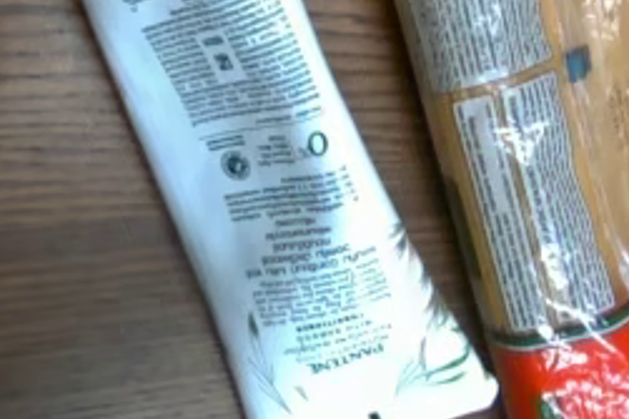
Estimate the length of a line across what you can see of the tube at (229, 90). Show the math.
Real span ≈ 5.2 cm
Edges: (135, 126), (322, 55)
Span in pixels = √((322 − 135)² + (126 − 55)²) = 200 px
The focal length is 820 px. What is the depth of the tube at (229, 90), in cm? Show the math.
Depth = focal length × real span / span in pixels = 820 × 5.2 / 200 = 21.3 cm
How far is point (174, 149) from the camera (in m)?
0.213
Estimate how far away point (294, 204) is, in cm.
20.9
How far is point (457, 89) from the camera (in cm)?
22.6
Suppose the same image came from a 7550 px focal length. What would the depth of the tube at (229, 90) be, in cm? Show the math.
Depth = focal length × real span / span in pixels = 7550 × 5.2 / 200 = 196.3 cm
